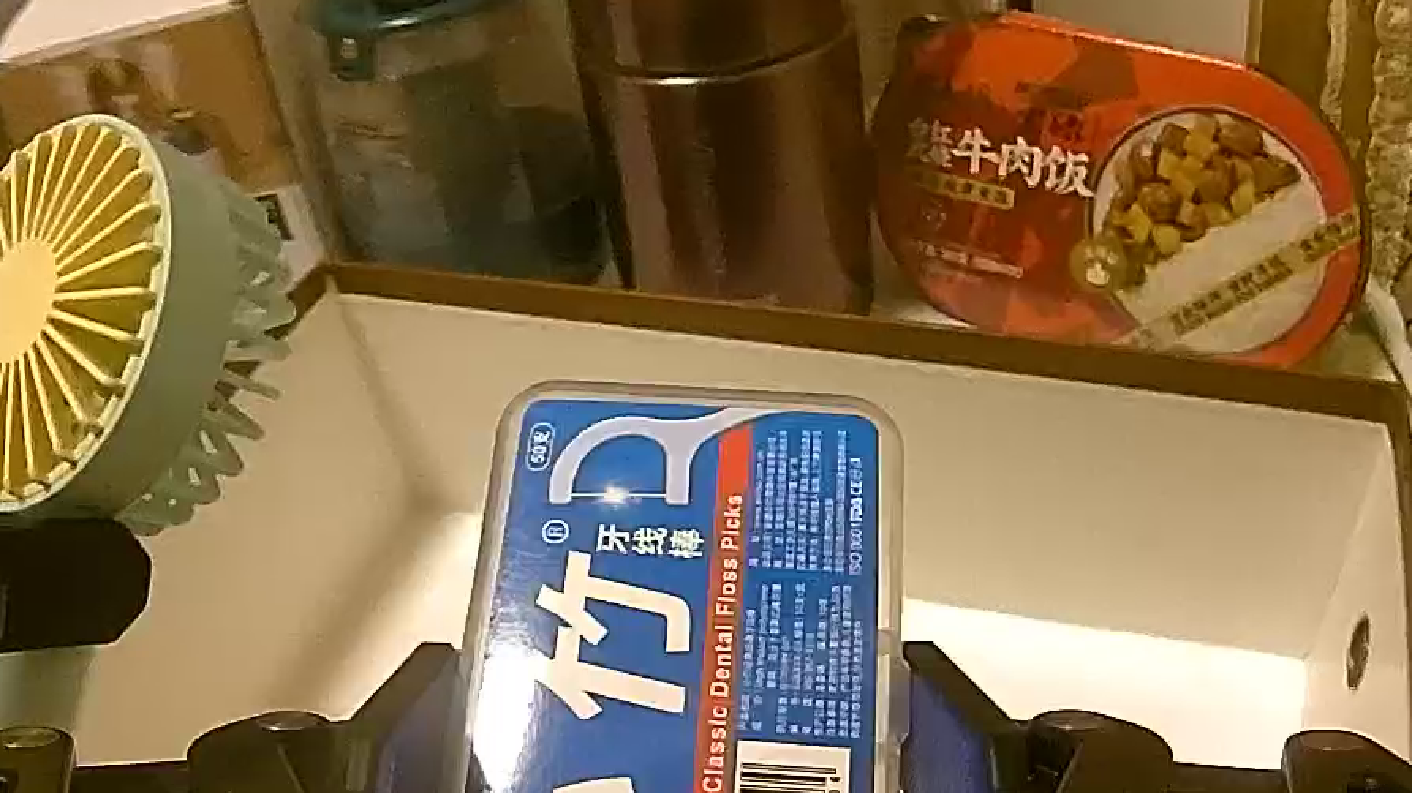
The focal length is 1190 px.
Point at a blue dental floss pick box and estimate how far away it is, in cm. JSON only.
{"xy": [675, 779], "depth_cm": 11.7}
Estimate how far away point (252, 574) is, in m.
0.372
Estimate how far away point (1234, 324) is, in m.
0.418
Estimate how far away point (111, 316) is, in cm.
15.6
